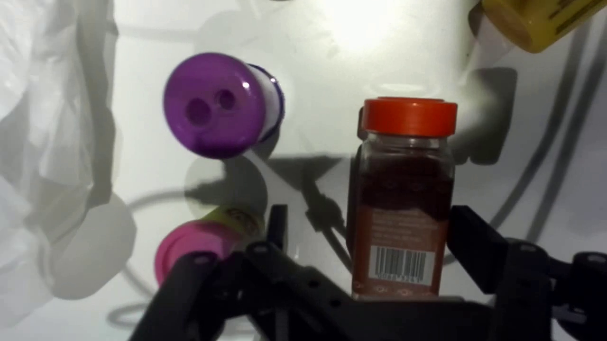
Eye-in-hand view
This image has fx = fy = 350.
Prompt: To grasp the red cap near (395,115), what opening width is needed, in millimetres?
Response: Something like 16 millimetres.

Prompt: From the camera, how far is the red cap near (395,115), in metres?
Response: Around 0.14 metres.

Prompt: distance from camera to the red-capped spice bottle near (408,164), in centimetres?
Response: 15 centimetres from the camera.

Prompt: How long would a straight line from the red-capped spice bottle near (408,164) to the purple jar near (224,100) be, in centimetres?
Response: Around 8 centimetres, point to point.

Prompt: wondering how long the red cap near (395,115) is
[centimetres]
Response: Around 4 centimetres long.

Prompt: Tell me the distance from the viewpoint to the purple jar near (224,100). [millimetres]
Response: It's 145 millimetres away.

